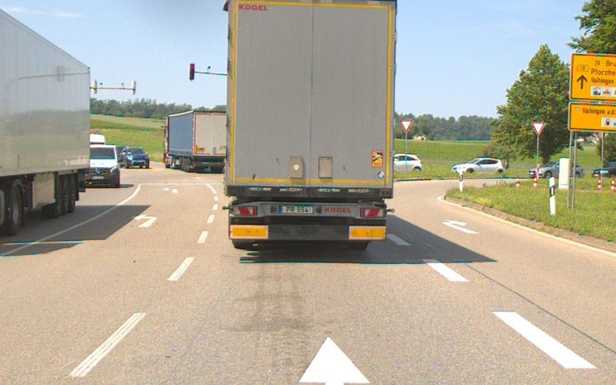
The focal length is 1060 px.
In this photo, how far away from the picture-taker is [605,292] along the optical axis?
12750mm

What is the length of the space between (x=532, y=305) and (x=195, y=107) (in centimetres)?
6031

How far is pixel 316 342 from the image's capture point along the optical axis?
9.18 metres

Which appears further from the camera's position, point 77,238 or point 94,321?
point 77,238

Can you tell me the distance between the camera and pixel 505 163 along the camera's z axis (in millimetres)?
75066

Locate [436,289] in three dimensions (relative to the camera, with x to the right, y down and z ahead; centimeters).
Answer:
(158, 113, 1297)

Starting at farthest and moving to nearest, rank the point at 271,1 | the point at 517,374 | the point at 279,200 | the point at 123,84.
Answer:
the point at 123,84 → the point at 279,200 → the point at 271,1 → the point at 517,374

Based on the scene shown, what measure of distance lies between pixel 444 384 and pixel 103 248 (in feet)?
38.3

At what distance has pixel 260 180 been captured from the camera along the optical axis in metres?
15.6

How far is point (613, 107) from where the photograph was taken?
94.6 feet

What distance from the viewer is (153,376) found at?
760 cm

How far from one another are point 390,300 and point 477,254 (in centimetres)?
638

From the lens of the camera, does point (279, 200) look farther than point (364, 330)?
Yes

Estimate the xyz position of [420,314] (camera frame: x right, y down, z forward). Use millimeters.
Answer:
(1173, 1208, 10998)

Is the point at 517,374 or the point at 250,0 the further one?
the point at 250,0

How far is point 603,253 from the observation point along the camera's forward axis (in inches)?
728

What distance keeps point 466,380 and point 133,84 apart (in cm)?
6957

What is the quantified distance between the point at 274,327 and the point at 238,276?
14.2 ft

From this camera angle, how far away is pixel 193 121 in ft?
232

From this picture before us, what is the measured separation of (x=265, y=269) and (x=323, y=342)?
611cm

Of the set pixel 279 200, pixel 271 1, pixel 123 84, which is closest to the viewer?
pixel 271 1

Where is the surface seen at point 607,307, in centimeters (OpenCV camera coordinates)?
(329, 121, 1153)

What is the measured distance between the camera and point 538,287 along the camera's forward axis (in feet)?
43.7
